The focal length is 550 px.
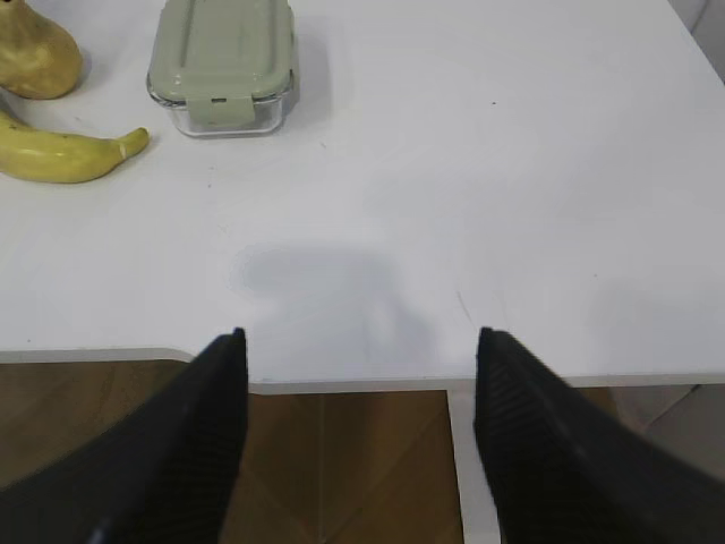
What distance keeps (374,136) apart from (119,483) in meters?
0.403

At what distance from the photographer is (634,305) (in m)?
0.364

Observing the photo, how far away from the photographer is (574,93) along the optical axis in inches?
19.15

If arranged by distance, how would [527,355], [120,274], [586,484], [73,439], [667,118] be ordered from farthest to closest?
[73,439], [667,118], [120,274], [527,355], [586,484]

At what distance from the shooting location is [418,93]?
482mm

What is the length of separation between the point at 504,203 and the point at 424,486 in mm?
811

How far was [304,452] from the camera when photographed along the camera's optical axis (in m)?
1.094

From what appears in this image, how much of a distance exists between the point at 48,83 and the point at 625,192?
458 millimetres

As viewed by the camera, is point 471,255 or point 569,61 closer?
point 471,255

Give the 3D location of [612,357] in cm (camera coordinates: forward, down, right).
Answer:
(34.2, 6.5, 15.1)

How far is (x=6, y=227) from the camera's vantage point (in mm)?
389

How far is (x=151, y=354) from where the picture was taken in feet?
1.133

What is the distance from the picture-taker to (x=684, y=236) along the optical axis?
1.305 ft

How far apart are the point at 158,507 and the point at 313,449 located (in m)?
1.090

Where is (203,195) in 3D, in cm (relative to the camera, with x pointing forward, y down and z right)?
(41.0, -4.1, -11.9)

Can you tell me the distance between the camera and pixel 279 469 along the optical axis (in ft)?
3.524

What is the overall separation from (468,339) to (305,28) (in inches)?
13.64

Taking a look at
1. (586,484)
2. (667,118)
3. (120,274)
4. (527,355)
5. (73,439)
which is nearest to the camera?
(586,484)

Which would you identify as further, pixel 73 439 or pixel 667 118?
pixel 73 439

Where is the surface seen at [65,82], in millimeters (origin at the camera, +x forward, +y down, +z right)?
(456, -138, -244)

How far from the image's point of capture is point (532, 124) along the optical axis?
46.3 centimetres

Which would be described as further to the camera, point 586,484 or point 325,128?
point 325,128

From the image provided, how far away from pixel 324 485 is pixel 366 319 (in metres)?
0.817
